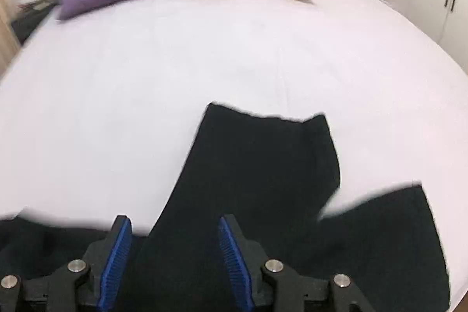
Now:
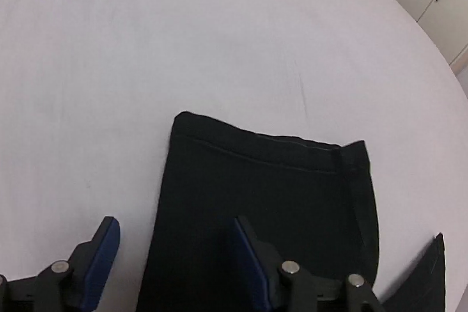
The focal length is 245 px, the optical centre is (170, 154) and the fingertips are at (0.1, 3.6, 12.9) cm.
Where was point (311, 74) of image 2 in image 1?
[297, 85]
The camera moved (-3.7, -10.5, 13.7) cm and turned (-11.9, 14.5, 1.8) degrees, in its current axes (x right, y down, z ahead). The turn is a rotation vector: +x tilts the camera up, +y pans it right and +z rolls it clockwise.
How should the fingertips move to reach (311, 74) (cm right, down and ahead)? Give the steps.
In image 1: (297, 85)
Lens distortion: large, but it mostly cancels out here
Corrected for the turn = (297, 85) rotated by (11.9, -14.5, -1.8) degrees = (230, 32)
Disparity in x = 230 - 311 = -81 px
Pixels from centre = 230 - 170 = 60 px
Depth = (focal length · move right - pixels from centre · move ahead) / disparity = (245 · (-3.7) - 60 · 13.7) / (-81) = (-906.5 - 822) / (-81) = -1728.5 / (-81) = 21.3 cm
Right of the camera ≈ 14.6 cm
Down from the camera ≈ -8.3 cm
Offset = (right, down, depth) - fingertips = (14.6, -8.3, 21.3) - (0.1, 3.6, 12.9) = (14.5, -11.9, 8.4) cm
Between the fingers? no
